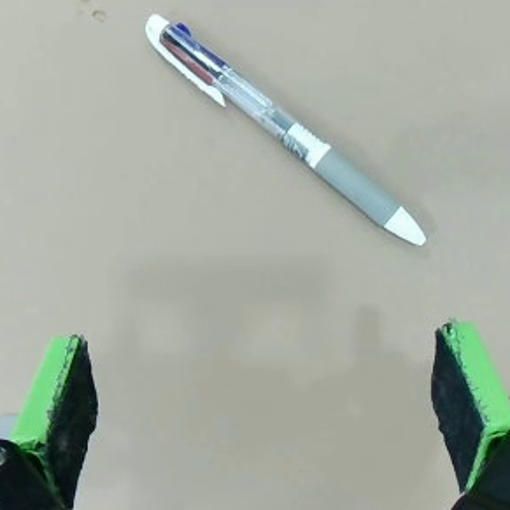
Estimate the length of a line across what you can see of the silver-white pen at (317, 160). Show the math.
Physical size ≈ 14.1 cm
Opposite edges: (149, 21), (419, 245)
Size in pixels = √((419 − 149)² + (245 − 21)²) = 351 px
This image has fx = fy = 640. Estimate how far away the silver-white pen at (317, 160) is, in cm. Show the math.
Distance from the camera = focal length × physical size / size in pixels = 640 × 14.1 / 351 = 25.7 cm
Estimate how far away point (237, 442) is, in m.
0.240
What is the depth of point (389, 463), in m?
0.230
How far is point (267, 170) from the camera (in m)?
0.250
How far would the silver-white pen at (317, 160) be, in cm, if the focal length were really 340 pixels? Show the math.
Distance from the camera = focal length × physical size / size in pixels = 340 × 14.1 / 351 = 13.7 cm
